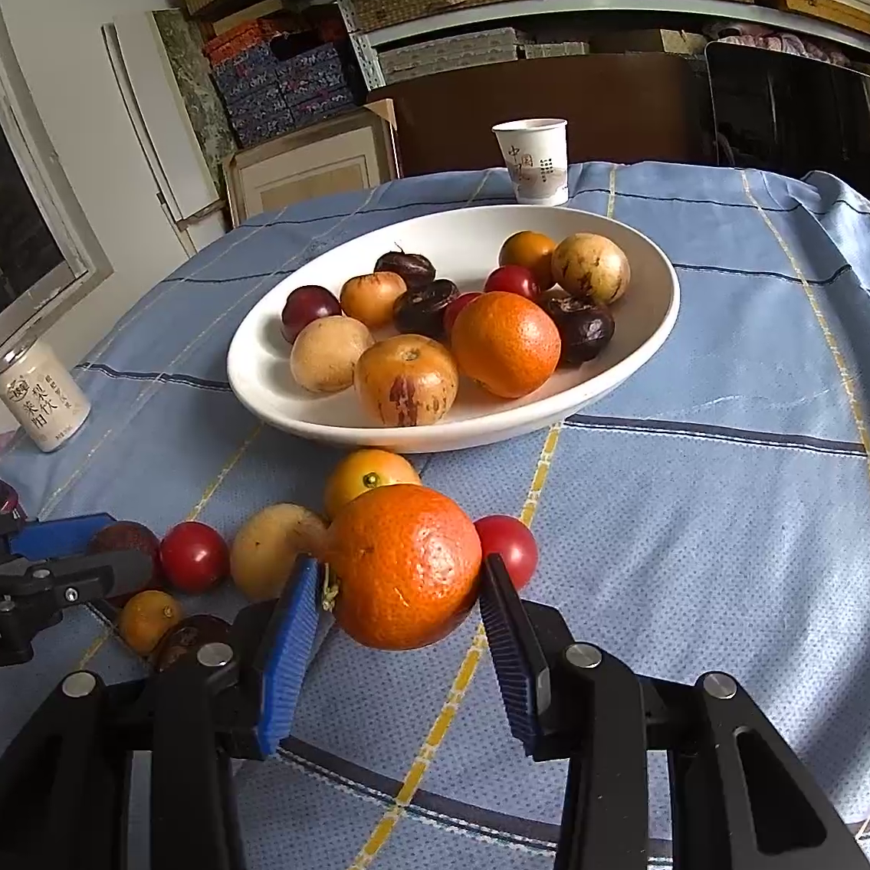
If depth keying removed only the more distant of the orange at column 400, row 545 and the big pale tan round fruit at column 405, row 375, would the big pale tan round fruit at column 405, row 375 disappear from the picture?
Yes
Which would a tape measure from the camera show a bigger reading for, the big pale tan round fruit at column 405, row 375 or the orange at column 400, row 545?
The big pale tan round fruit
